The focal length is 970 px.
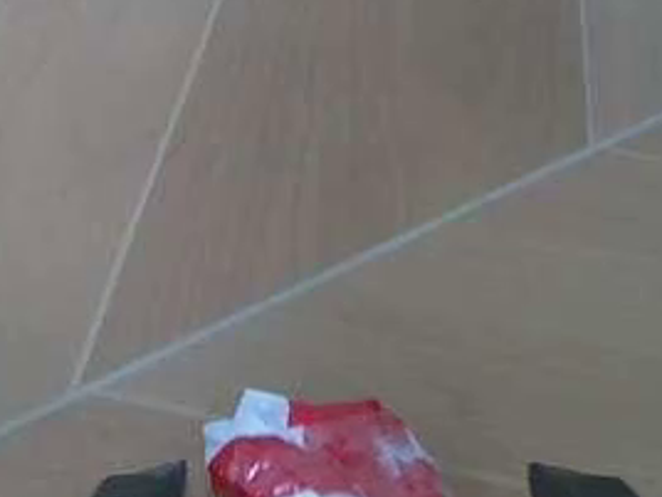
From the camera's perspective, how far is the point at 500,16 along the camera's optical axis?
387mm

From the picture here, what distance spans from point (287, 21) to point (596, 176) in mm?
125

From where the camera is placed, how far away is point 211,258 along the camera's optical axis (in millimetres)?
279

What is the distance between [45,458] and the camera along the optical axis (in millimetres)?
229

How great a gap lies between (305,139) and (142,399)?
0.112 meters

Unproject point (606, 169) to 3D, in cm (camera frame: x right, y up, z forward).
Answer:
(9.5, 2.7, 33.6)

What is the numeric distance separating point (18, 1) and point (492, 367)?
8.17 inches

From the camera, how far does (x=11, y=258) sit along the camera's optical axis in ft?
0.872

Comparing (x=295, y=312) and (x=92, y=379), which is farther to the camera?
(x=295, y=312)

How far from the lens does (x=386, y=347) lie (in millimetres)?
270

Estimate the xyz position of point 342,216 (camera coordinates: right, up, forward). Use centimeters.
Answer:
(0.3, 1.0, 30.0)

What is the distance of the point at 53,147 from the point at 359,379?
120 millimetres

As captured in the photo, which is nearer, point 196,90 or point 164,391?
point 164,391

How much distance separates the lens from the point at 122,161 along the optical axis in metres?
0.298

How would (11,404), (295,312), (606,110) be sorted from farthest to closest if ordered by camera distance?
(606,110) > (295,312) > (11,404)

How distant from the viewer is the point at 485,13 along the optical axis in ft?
1.268

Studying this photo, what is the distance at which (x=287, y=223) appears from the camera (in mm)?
293
